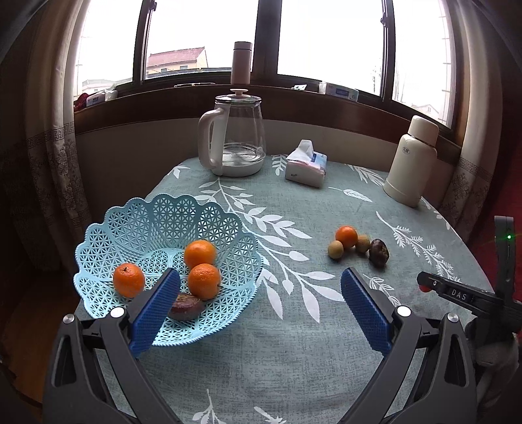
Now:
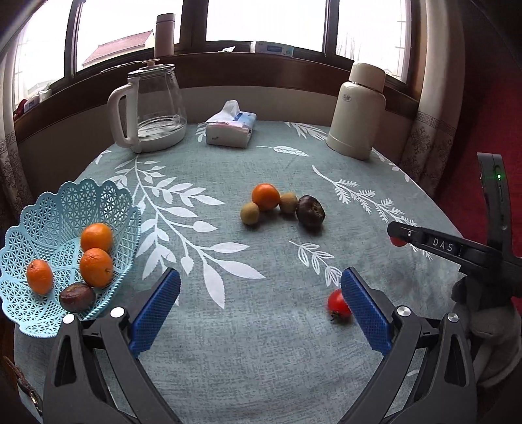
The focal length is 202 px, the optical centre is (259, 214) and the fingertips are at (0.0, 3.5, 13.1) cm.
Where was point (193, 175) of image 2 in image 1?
[282, 209]
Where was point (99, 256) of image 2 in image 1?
[214, 272]
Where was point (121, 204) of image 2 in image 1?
[226, 226]
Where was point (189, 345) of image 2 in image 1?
[293, 350]
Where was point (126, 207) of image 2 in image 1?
[233, 230]
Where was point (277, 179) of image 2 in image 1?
[350, 221]
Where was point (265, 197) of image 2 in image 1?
[348, 237]
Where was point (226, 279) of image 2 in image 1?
[320, 300]
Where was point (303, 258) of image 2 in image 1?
[373, 288]
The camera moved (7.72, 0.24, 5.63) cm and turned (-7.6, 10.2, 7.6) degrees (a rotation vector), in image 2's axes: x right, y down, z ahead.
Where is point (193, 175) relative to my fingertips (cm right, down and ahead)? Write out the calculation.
Match in image 1: (282, 209)
Lens distortion: too large to triangulate
Depth: about 31.1 cm
Right of the camera: about -10.6 cm
Down from the camera: about -6.2 cm
From the fingertips = (right, down, depth) - fingertips = (-10.6, -6.2, 31.1) - (0.0, 3.5, 13.1) = (-10.6, -9.7, 18.0) cm
Between the fingers? no
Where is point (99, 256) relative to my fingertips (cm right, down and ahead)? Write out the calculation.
Match in image 1: (214, 272)
Lens distortion: too large to triangulate
Depth: about 14.7 cm
Right of the camera: about -15.4 cm
Down from the camera: about 4.2 cm
From the fingertips = (right, down, depth) - fingertips = (-15.4, 4.2, 14.7) - (0.0, 3.5, 13.1) = (-15.4, 0.7, 1.6) cm
Between the fingers? no
